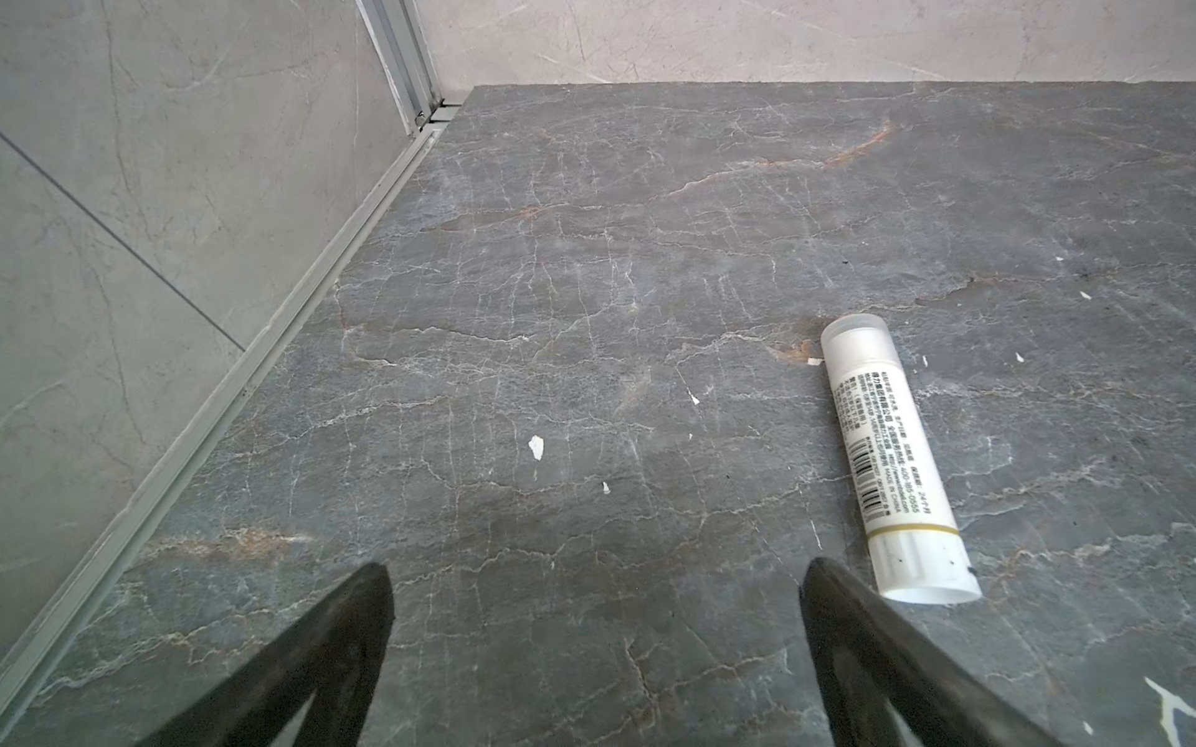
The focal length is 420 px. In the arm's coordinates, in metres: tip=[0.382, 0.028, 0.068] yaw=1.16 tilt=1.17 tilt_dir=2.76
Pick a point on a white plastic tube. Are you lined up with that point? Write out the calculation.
White plastic tube: at (924, 571)
Going straight down, the gripper lands at: (608, 637)
Gap right in the image ≈ 0.094 m
Gap up in the image ≈ 0.009 m
Image right, in the arm's axes = (cos(yaw), sin(yaw)) = (cos(1.16), sin(1.16)) = (0.399, 0.917)
Image up, in the arm's axes = (-sin(yaw), cos(yaw)) = (-0.917, 0.399)
Move = gap right · image right + gap up · image up = 0.094 · (0.399, 0.917) + 0.009 · (-0.917, 0.399) = (0.029, 0.090) m
Goal = tip + move = (0.382, 0.028) + (0.029, 0.090) = (0.411, 0.118) m
Distance to move = √(0.029² + 0.090²) = 0.095 m
Lined up (within 0.02 m)? 0.095 ≥ 0.02, so no
